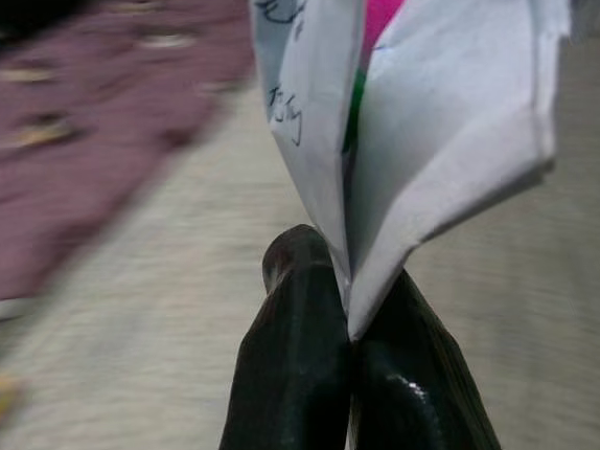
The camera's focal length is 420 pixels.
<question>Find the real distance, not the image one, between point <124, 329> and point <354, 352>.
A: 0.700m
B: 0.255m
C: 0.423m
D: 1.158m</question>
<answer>C</answer>
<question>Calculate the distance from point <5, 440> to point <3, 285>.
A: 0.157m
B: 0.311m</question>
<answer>A</answer>
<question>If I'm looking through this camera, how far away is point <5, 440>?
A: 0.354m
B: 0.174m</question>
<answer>A</answer>
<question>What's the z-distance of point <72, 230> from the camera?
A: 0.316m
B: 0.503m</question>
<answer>B</answer>
